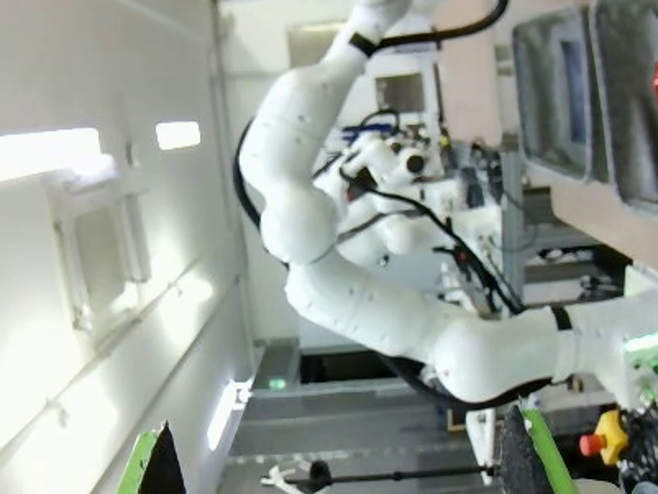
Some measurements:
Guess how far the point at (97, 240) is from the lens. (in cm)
307.3 centimeters
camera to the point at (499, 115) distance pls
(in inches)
71.3 inches
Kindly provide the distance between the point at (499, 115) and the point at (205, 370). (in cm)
347.2 centimeters
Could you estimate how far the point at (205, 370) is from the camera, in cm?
461.7 centimeters
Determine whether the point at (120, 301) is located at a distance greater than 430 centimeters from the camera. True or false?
false
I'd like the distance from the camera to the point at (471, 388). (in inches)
32.9 inches
